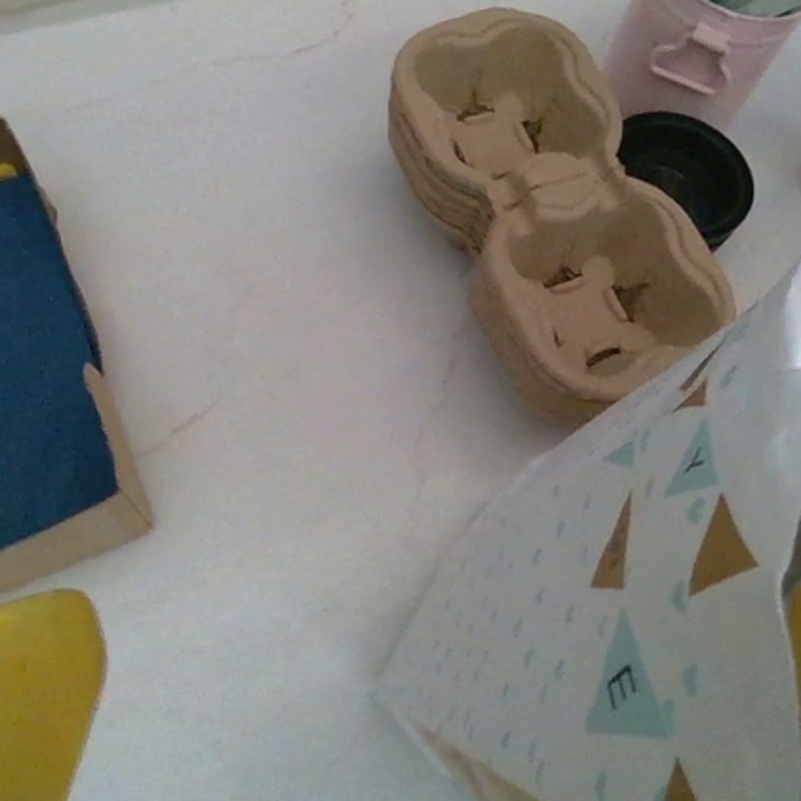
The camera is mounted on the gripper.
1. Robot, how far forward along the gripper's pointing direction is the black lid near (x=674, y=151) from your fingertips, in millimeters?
About 381 millimeters.
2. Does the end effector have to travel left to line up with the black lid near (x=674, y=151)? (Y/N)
N.
